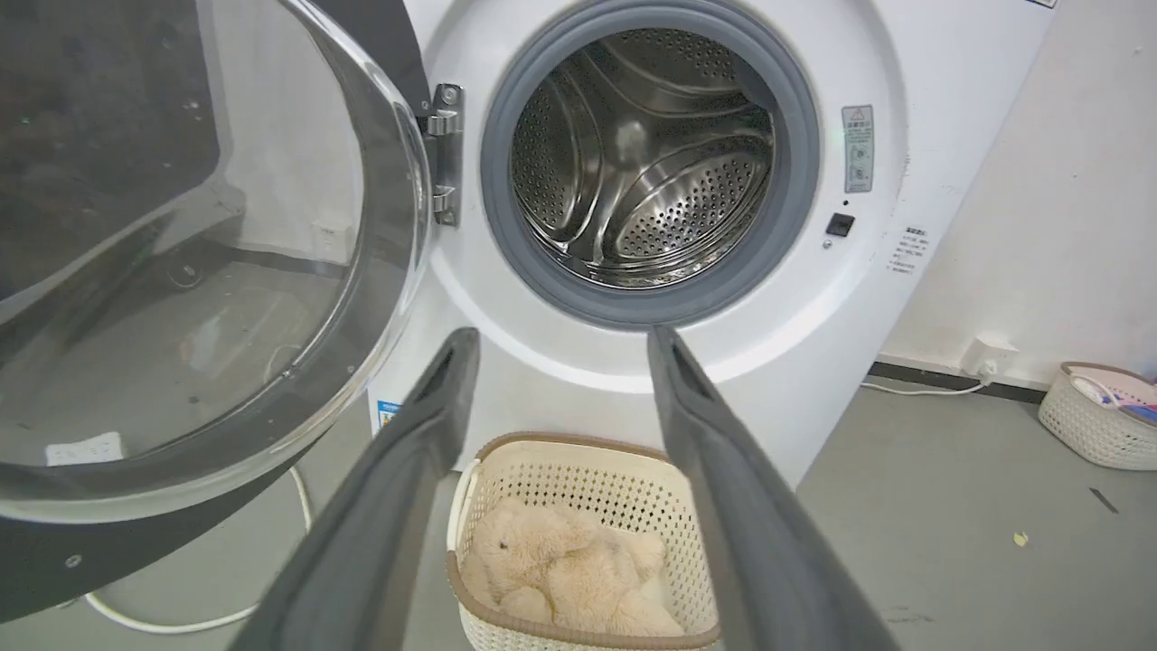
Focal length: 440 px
> Determine whether the wall socket at <990, 353> is narrower than 230 mm.
yes
> Which lies at a shorter distance from the camera: the beige plush toy or the wall socket at <990, 353>?
beige plush toy
